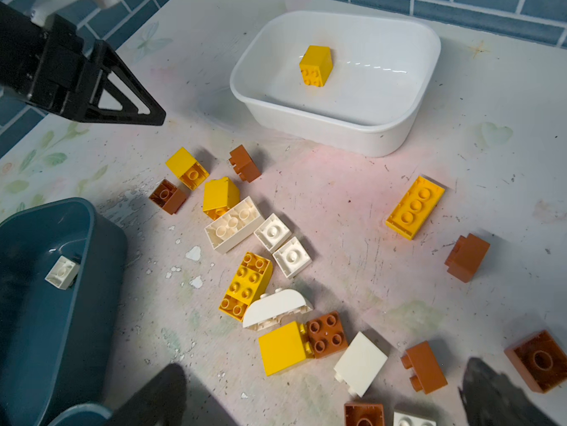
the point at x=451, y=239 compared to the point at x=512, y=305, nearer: The point at x=512, y=305.
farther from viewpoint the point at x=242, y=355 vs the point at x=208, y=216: The point at x=208, y=216.
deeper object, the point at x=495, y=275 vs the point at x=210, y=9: The point at x=210, y=9.
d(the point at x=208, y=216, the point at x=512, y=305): 34.8 cm.
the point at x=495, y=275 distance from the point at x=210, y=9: 67.6 cm.
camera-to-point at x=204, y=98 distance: 49.2 cm.
